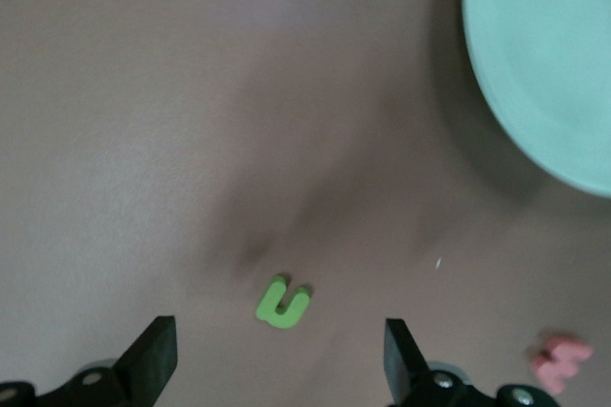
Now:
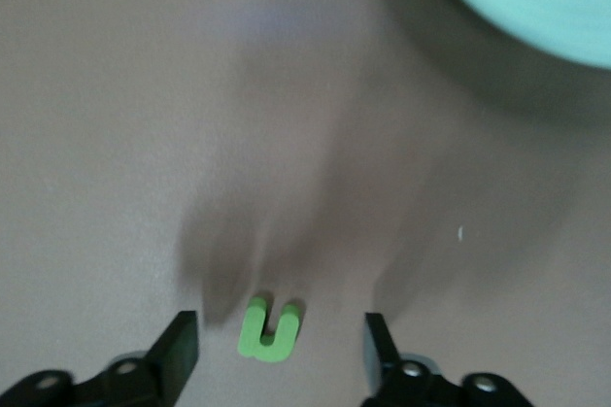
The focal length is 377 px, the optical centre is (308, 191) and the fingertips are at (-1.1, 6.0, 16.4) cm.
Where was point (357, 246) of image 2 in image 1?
[363, 253]
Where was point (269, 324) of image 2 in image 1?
[283, 298]
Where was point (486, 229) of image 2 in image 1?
[456, 265]
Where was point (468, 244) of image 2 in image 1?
[443, 273]
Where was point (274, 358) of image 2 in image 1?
[283, 325]
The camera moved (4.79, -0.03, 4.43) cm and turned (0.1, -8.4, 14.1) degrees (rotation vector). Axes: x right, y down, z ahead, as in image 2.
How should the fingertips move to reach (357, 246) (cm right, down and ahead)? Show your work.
In image 1: (363, 253)
Lens distortion: small
Corrected for the turn = (363, 253) rotated by (-0.1, 8.4, -14.1) degrees = (435, 233)
Shift in x = 435 - 357 = 78 px
Pixels from centre = 435 - 308 = 127 px
Depth = (focal length · move right - pixels from centre · move ahead) / shift = (377 · 4.79 - 127 · 4.43) / 78 = (1805.83 - 562.61) / 78 = 1243.22 / 78 = 15.9 cm
Right of the camera = (x - centre x) · depth / focal length = (357 - 308) · 15.9 / 377 = 2.1 cm
Down from the camera = (y - centre y) · depth / focal length = (246 - 191) · 15.9 / 377 = 2.3 cm
Offset = (right, down, depth) - fingertips = (2.1, 2.3, 15.9) - (-1.1, 6.0, 16.4) = (3.2, -3.7, -0.5) cm
Between the fingers? no
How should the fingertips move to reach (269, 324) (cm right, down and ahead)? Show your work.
In image 1: (283, 298)
Lens distortion: small
Corrected for the turn = (283, 298) rotated by (-0.1, 8.4, -14.1) degrees = (365, 295)
Shift in x = 365 - 269 = 96 px
Pixels from centre = 365 - 308 = 57 px
Depth = (focal length · move right - pixels from centre · move ahead) / shift = (377 · 4.79 - 57 · 4.43) / 96 = (1805.83 - 252.51) / 96 = 1553.32 / 96 = 16.2 cm
Right of the camera = (x - centre x) · depth / focal length = (269 - 308) · 16.2 / 377 = -1.7 cm
Down from the camera = (y - centre y) · depth / focal length = (324 - 191) · 16.2 / 377 = 5.7 cm
Offset = (right, down, depth) - fingertips = (-1.7, 5.7, 16.2) - (-1.1, 6.0, 16.4) = (-0.6, -0.3, -0.2) cm
Between the fingers? yes
